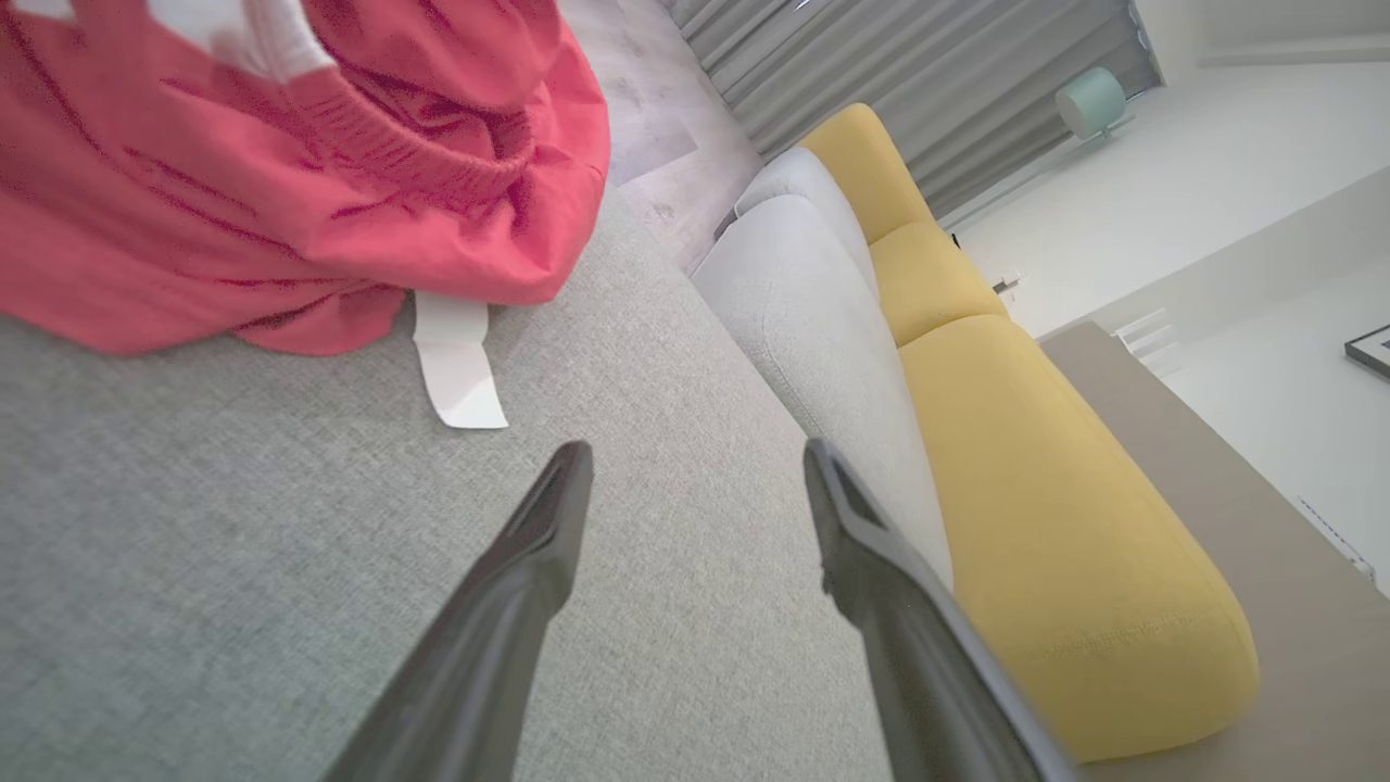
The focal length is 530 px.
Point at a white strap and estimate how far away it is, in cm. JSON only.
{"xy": [463, 363], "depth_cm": 17.8}
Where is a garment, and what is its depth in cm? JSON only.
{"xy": [272, 162], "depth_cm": 10.5}
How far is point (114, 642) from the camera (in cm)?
9.3
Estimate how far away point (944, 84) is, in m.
2.985
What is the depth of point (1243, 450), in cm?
131.9
